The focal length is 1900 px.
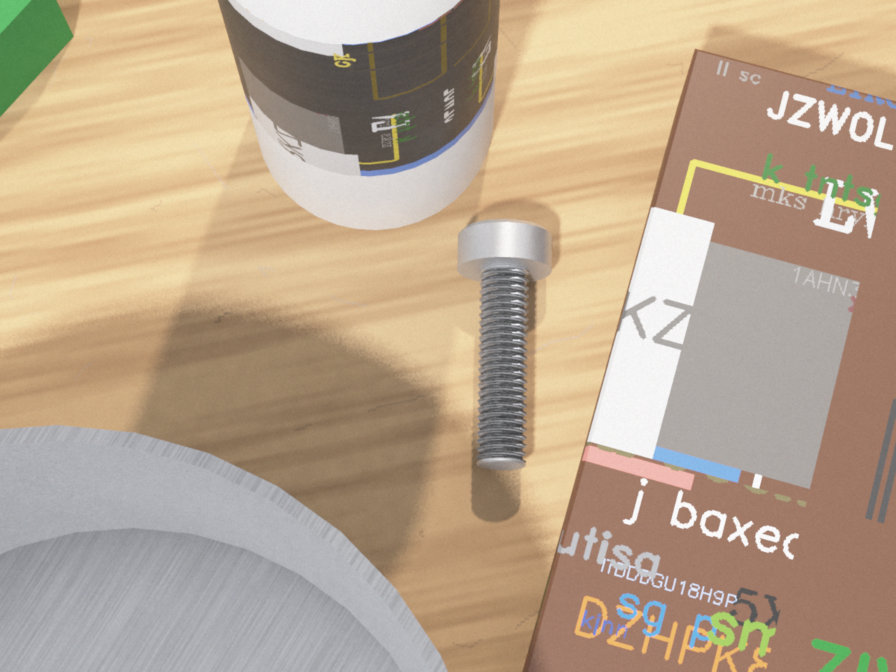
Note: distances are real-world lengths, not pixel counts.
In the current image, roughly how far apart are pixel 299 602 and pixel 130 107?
133mm

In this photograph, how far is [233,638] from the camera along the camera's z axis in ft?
1.455

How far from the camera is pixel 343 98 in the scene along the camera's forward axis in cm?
38.9

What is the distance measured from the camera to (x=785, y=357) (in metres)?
0.425

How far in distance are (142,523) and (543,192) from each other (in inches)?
5.04

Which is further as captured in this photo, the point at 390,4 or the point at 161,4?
the point at 161,4

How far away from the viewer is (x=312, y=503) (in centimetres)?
45.5

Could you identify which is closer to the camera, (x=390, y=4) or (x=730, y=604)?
(x=390, y=4)

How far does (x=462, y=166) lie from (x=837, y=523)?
4.82 inches

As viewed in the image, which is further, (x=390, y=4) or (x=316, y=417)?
(x=316, y=417)

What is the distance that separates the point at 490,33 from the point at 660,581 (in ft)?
0.404

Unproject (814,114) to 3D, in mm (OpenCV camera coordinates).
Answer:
(85, -51, 440)

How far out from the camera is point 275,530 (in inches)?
15.58

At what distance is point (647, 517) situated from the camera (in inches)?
16.37

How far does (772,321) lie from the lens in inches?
16.81

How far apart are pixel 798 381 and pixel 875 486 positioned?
28mm

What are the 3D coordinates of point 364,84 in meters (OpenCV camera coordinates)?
(-0.017, -0.050, 0.381)

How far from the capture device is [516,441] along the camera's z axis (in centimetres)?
44.5

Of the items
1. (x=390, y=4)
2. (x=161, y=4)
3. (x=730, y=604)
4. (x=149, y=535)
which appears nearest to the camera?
(x=390, y=4)

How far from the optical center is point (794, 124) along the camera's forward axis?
43.9 centimetres

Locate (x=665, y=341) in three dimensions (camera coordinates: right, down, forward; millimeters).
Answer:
(49, 1, 426)

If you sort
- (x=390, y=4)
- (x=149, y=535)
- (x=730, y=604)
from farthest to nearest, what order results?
(x=149, y=535)
(x=730, y=604)
(x=390, y=4)

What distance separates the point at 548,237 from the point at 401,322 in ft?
0.139
